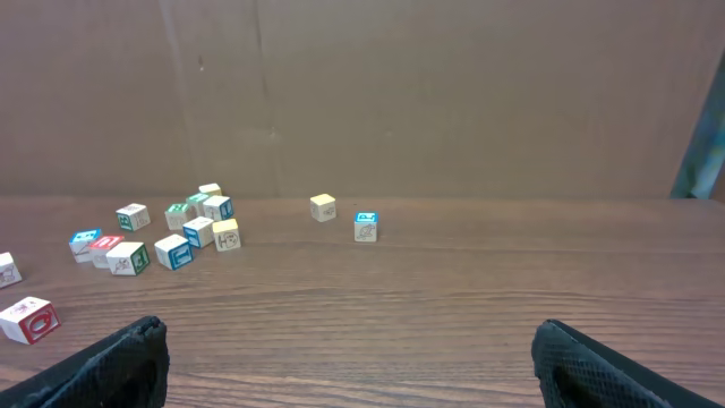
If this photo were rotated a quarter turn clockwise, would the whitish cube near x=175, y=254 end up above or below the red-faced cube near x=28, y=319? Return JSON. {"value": "below"}
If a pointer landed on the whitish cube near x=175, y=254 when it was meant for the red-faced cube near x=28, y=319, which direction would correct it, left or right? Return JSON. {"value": "left"}
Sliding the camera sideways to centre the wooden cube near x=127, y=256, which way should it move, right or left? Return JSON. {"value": "left"}
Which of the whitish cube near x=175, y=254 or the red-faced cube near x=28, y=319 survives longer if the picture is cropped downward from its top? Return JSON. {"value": "the red-faced cube"}
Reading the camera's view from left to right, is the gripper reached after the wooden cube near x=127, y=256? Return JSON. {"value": "yes"}
